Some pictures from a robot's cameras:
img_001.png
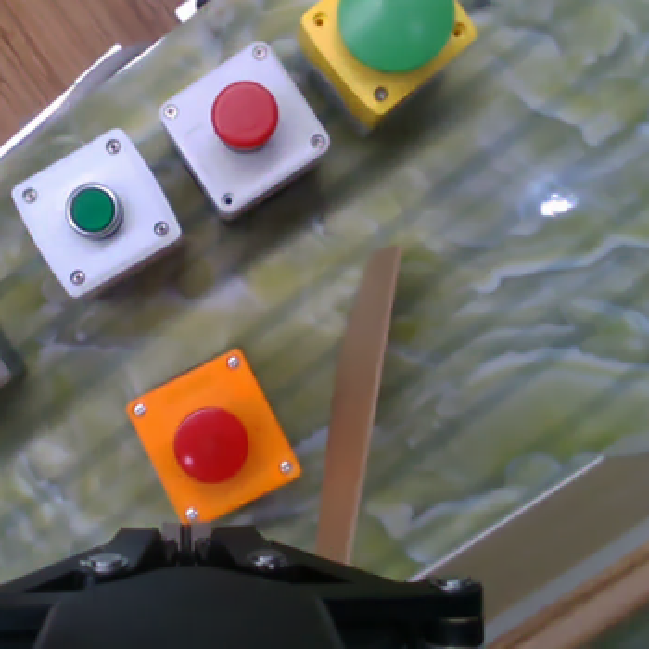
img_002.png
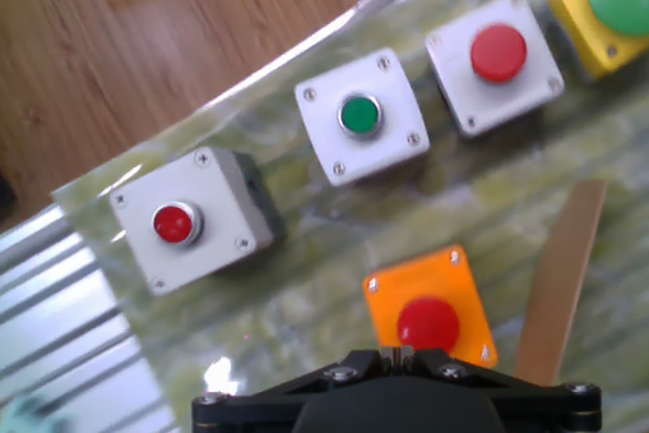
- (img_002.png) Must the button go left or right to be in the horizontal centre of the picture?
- left
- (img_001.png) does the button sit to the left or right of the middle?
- left
